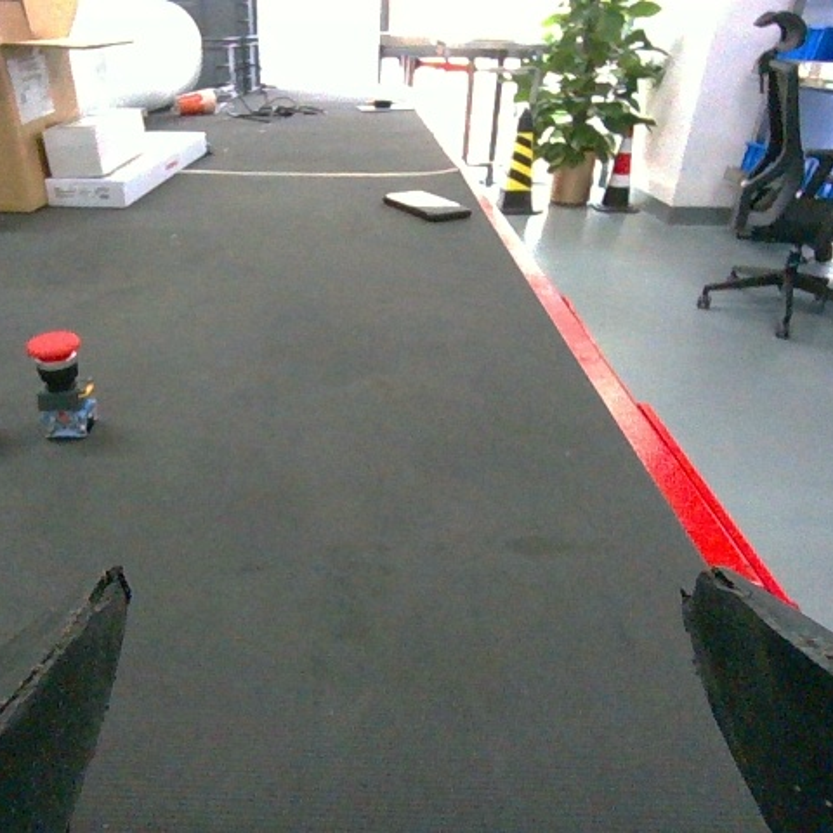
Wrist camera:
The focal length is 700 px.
In the gripper's forward direction, the gap from the tips to the dark conveyor belt seen at (408, 564) measures 24.8cm.
Seen from the wrist camera, the dark conveyor belt seen at (408, 564) is offset from the fingertips by 3.0cm to the right.
